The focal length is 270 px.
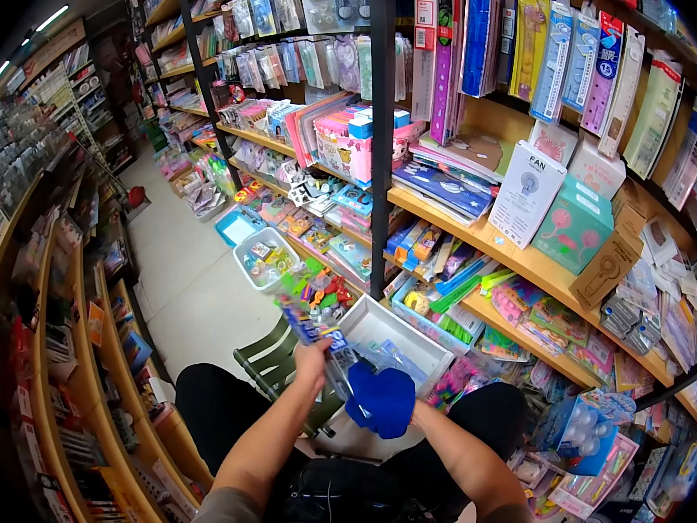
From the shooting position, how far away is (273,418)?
0.348m

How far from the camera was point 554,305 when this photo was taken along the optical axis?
0.525 metres

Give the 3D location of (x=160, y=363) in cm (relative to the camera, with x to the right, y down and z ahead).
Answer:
(-83.1, 44.6, 90.6)

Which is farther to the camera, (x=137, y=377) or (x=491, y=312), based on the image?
(x=137, y=377)

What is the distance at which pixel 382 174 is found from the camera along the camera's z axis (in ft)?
1.736

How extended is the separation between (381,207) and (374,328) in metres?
0.546

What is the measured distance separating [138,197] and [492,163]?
8.462 ft

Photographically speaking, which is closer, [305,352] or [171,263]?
[305,352]

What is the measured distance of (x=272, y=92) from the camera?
1010 mm

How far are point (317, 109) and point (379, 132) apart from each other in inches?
8.39

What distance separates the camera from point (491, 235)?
1.550 ft

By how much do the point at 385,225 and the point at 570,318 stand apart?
56.0 centimetres

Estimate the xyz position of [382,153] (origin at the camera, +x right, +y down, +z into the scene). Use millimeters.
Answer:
(66, -208, 488)

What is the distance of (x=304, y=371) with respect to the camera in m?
0.429

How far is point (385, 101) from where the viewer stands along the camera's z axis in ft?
1.319

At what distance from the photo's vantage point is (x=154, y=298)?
1.136 metres

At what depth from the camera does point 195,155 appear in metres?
1.656

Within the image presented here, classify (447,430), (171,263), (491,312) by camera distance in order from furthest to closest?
(171,263)
(491,312)
(447,430)

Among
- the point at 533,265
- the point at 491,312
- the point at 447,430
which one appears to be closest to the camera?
the point at 447,430

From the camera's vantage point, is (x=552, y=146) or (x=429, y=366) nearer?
(x=552, y=146)

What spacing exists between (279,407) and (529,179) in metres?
0.552

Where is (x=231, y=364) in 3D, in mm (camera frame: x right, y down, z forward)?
(-452, 395, 911)

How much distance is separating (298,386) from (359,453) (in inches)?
21.19
